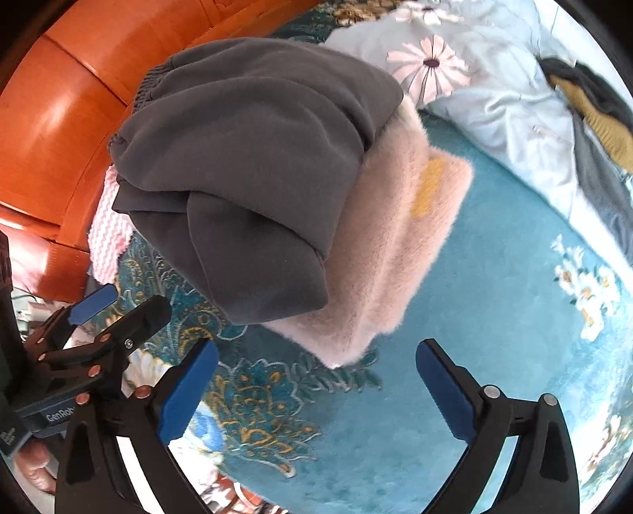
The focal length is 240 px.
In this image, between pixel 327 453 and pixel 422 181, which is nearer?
pixel 422 181

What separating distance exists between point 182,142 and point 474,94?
355mm

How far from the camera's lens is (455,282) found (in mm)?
261

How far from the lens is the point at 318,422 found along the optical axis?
26.2 cm

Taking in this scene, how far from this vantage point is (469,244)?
0.863 feet

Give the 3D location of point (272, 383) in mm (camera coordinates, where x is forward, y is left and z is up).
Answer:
(284, 55, -144)

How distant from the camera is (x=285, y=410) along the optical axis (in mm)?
274

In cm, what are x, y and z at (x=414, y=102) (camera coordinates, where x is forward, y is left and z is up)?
(27.5, -14.6, 24.9)

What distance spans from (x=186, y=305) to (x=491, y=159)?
0.507 meters

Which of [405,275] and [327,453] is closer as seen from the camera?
[405,275]

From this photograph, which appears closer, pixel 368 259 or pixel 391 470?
pixel 368 259

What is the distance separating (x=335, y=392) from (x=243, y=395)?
0.126 meters

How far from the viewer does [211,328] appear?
0.306m

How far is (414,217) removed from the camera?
0.160 meters

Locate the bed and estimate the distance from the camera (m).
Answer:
[495,316], 0.240 m

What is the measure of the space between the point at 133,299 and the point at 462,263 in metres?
0.520

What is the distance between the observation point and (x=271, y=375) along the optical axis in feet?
0.937

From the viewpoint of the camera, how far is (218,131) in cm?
9.9

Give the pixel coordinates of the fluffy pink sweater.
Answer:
(396, 245)
